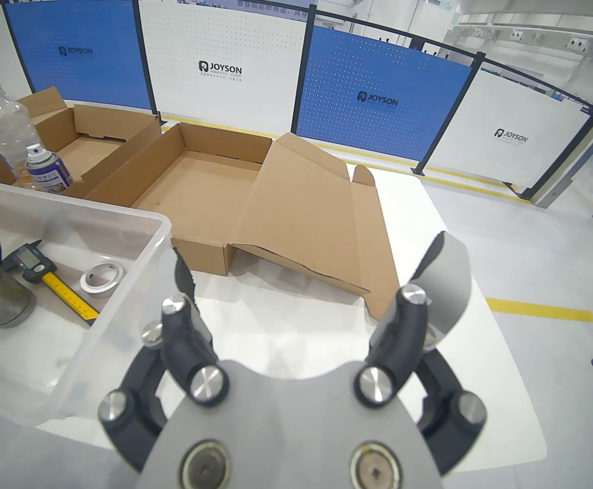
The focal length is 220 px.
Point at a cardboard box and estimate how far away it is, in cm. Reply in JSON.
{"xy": [295, 211], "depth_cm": 36.0}
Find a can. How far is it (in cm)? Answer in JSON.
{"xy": [56, 178], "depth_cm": 29.4}
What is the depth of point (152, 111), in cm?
232.4
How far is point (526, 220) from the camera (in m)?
2.06
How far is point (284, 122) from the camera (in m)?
2.32
